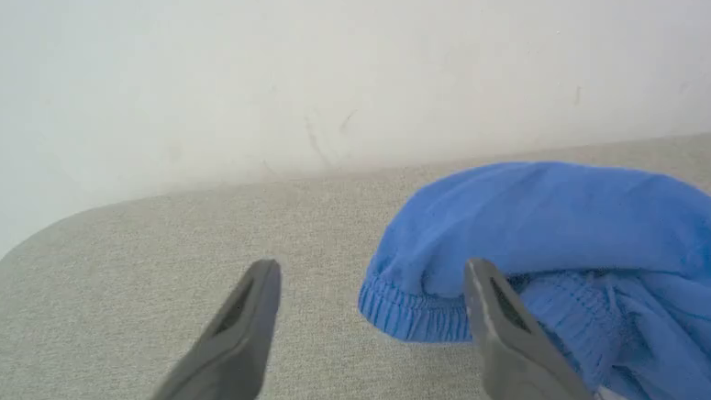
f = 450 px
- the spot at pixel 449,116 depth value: 44.3 cm.
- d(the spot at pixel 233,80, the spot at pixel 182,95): 5.3 cm.
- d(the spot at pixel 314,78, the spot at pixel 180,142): 15.8 cm.
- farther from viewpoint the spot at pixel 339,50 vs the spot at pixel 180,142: The spot at pixel 180,142.
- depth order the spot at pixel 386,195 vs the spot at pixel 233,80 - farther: The spot at pixel 233,80.
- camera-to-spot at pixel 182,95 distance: 43.9 cm.
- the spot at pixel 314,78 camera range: 42.3 cm.
